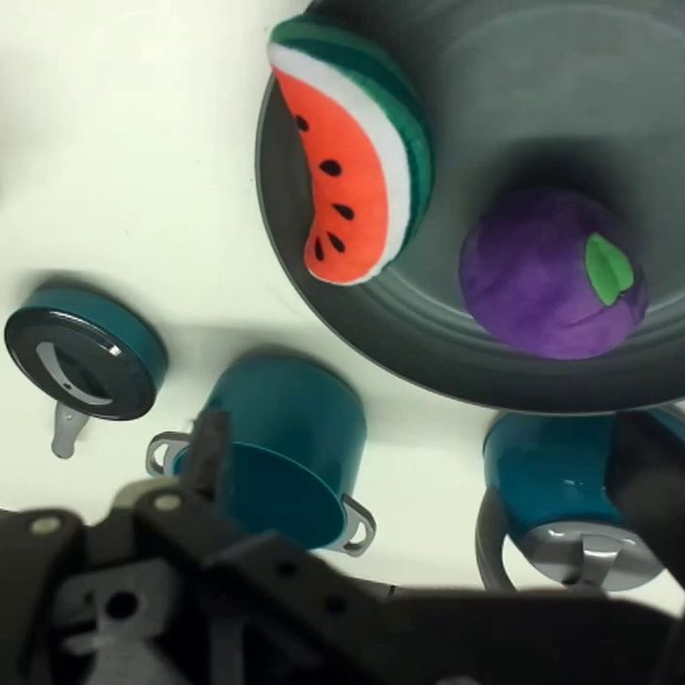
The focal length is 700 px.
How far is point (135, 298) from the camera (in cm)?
45.5
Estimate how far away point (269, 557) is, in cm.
9.4
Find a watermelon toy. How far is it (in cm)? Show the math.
Position in the image: (348, 93)
Opposite edges: (305, 153), (426, 132)
Span in the image = √((426 − 305)² + (153 − 132)²) = 123 px
Real span ≈ 4.6 cm
Depth = focal length × real span / span in the image = 700 × 4.6 / 123 = 26.2 cm
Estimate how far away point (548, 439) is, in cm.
39.0
